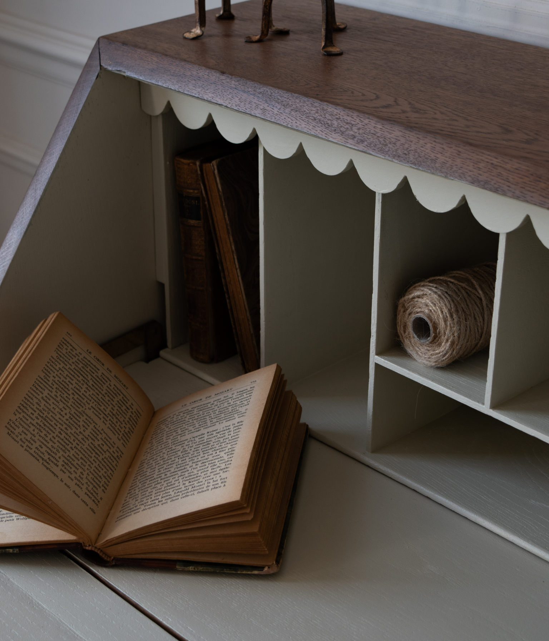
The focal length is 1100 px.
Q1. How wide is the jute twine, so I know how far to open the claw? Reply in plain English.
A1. Looks like 6.4cm.

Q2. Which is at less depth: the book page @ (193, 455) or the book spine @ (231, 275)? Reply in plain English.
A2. The book page, by the look of it.

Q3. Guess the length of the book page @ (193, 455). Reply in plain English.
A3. Looks like 17.5cm.

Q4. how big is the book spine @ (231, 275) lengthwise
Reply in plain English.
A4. around 17.6cm

